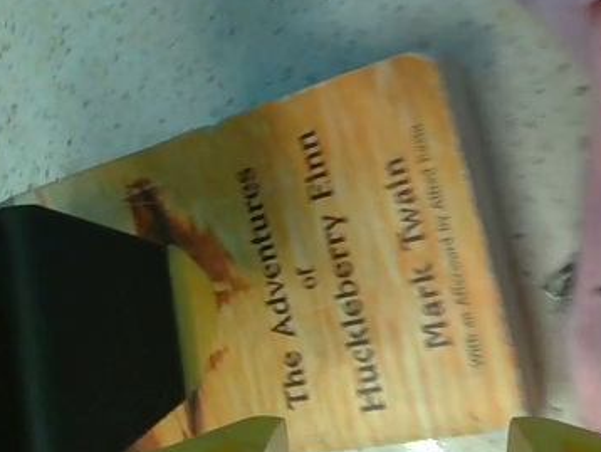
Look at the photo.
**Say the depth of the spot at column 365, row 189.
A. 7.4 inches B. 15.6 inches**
A

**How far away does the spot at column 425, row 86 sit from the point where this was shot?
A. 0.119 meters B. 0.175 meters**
B

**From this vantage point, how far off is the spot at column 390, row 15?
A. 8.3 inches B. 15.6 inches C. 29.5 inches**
A

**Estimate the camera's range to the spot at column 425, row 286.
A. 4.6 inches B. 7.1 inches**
B

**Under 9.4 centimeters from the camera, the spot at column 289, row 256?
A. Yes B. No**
B

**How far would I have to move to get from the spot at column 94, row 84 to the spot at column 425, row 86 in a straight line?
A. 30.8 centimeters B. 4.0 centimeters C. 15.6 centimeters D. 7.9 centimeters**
C

